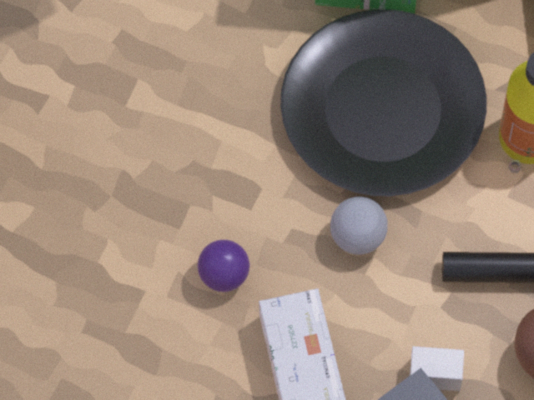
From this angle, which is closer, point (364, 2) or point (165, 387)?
point (165, 387)

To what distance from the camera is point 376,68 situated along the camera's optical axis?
1899mm

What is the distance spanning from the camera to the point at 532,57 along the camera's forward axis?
5.760 feet

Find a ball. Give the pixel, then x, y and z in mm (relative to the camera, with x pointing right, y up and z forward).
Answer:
(359, 225), at (74, -21, 1799)

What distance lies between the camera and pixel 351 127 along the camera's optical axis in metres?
1.878

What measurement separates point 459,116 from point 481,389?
238 mm

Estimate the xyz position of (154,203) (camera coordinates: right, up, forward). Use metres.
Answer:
(-0.094, -0.003, 1.859)

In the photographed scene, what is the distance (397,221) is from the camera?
1849 millimetres

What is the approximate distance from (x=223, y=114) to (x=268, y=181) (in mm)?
73

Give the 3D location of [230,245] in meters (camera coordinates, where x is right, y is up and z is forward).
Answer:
(-0.029, -0.037, 1.802)

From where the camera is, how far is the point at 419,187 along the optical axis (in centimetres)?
184.0

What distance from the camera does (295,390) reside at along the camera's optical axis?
1755 millimetres

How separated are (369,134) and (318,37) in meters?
0.095

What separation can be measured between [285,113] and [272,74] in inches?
1.99

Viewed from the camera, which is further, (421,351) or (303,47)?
(303,47)

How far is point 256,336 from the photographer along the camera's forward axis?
71.37 inches

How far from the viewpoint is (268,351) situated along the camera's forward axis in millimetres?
1800
